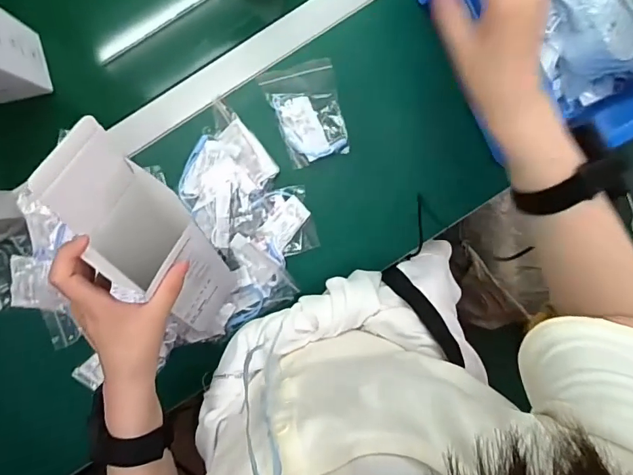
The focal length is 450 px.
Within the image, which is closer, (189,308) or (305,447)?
(305,447)

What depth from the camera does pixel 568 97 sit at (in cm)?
57.7

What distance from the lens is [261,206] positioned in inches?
22.60

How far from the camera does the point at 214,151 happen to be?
1.817 feet

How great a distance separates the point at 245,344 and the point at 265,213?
182 mm

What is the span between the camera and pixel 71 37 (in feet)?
2.456

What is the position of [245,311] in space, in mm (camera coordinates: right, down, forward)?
(-92, 96, 583)

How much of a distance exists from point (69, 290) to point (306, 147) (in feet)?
1.085

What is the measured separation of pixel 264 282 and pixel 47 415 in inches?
24.83

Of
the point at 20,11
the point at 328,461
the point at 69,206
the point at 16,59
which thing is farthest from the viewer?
the point at 20,11

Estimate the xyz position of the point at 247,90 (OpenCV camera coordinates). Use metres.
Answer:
(-0.084, -0.179, 0.552)

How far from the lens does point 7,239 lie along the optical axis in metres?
0.552

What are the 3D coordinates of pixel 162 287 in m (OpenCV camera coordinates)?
(-0.125, 0.041, 0.366)

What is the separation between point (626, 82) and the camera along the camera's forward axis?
0.594 metres

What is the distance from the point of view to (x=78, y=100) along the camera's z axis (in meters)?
0.809

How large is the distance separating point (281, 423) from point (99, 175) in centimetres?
23.1

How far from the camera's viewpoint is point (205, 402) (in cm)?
46.5

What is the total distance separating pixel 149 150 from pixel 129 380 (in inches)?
11.81

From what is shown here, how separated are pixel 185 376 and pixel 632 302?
47.3cm

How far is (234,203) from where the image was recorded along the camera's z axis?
0.561m

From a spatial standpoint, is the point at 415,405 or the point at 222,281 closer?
the point at 415,405

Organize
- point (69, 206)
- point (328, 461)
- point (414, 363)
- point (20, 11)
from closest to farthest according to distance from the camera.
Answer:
point (328, 461)
point (69, 206)
point (414, 363)
point (20, 11)
